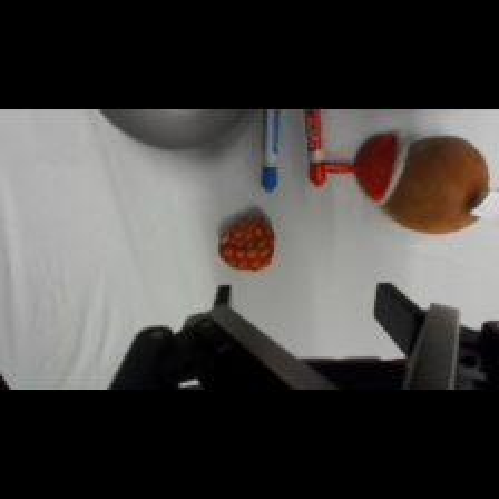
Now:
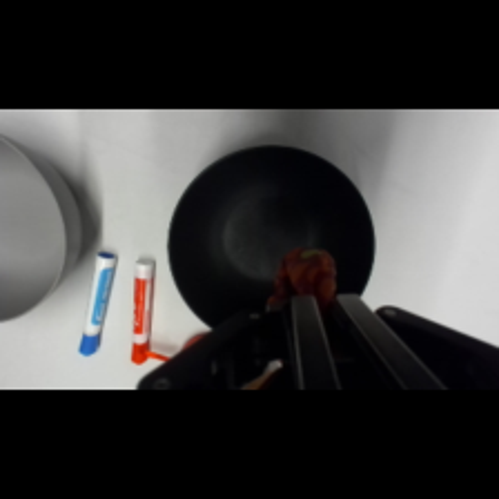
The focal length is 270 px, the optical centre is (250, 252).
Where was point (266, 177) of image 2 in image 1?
out of view
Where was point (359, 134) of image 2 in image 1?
out of view
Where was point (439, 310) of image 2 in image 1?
out of view
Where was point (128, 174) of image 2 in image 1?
out of view
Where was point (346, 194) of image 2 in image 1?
out of view
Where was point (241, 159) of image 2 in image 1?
out of view
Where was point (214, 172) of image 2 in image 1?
out of view
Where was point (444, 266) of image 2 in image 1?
out of view
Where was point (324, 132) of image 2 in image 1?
out of view
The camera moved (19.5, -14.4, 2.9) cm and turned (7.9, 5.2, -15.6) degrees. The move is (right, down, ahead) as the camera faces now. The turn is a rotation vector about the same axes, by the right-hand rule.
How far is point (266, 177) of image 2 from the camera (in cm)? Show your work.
In image 1: out of view, so can't triangulate
Depth by eye: about 26.6 cm
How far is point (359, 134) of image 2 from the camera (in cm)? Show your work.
In image 1: out of view, so can't triangulate
Depth by eye: about 26.8 cm
